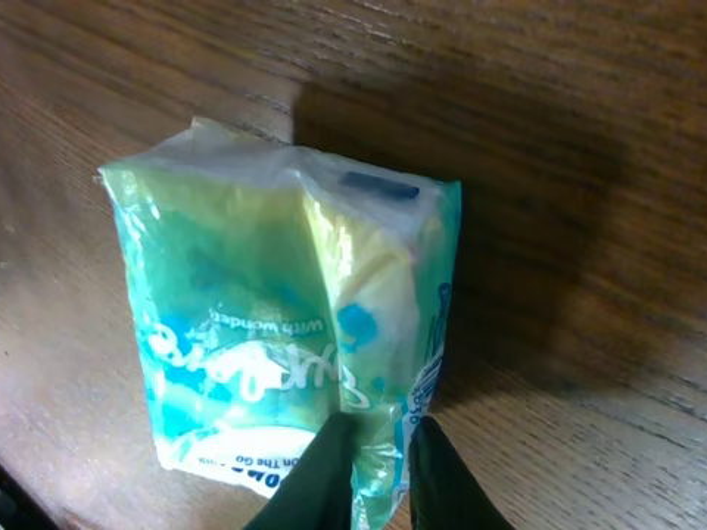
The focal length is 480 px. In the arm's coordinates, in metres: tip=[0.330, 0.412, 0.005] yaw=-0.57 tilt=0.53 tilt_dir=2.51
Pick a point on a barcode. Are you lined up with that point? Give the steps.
Barcode: pixel (430, 367)
Where the gripper would land: (410, 400)
Offset right in the picture ≈ 0.011 m
Offset up in the picture ≈ 0.021 m
Picture right, in the arm's axes = (cos(yaw), sin(yaw)) = (cos(-0.57), sin(-0.57)) = (0.842, -0.540)
Picture up, in the arm's axes = (-sin(yaw), cos(yaw)) = (0.540, 0.842)
Move = offset right × picture right + offset up × picture up = 0.011 × (0.842, -0.540) + 0.021 × (0.540, 0.842) = (0.021, 0.012) m
New position = tip + move = (0.330, 0.412) + (0.021, 0.012) = (0.351, 0.424) m
Distance to move = √(0.021² + 0.012²) = 0.024 m
Lined up (within 0.02 m)? 0.024 ≥ 0.02, so no
